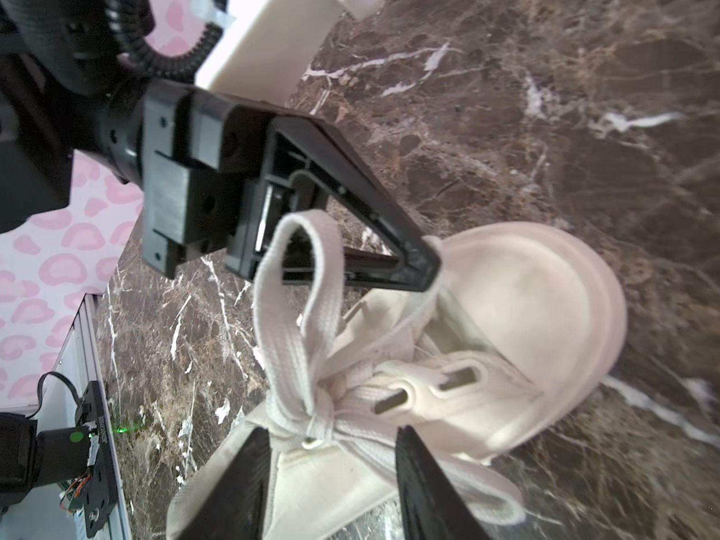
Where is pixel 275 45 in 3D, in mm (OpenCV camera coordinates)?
(-33, -80, 112)

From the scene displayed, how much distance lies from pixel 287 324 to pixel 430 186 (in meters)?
0.150

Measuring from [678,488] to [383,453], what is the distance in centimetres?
11.6

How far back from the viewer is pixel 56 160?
137 millimetres

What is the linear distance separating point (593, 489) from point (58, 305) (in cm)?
82.9

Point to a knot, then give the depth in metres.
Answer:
[321,411], 0.125 metres

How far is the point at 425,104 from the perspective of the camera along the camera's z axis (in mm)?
233

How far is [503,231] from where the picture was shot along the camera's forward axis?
0.142 metres

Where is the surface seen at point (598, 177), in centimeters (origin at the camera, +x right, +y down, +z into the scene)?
(12.1, -4.5, 16.8)

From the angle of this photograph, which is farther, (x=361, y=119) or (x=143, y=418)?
(x=143, y=418)

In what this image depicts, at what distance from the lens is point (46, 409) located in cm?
55.3

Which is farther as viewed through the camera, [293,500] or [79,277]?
[79,277]

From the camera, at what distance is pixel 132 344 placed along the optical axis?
418 mm

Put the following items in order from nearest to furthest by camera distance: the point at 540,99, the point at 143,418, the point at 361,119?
the point at 540,99 → the point at 361,119 → the point at 143,418

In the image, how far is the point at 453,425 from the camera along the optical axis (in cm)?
13.1

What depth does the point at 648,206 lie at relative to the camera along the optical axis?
15.5cm

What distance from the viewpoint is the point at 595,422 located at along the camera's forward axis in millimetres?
147

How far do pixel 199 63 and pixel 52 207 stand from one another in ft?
0.322
